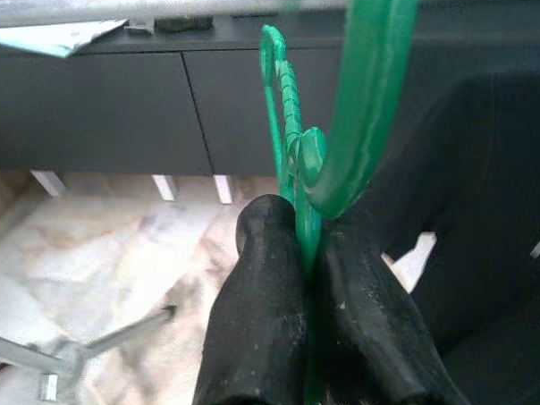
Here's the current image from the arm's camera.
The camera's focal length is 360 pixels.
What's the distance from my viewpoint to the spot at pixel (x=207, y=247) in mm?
986 millimeters.
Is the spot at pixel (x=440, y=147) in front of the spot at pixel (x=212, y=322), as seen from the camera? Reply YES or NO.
NO.
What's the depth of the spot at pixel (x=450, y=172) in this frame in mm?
304 millimeters.
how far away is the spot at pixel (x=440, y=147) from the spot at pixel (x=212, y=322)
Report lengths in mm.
288 millimeters.
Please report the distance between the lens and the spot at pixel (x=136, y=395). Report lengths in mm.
754 millimeters.
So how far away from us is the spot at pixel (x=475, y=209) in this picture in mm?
302 millimeters.
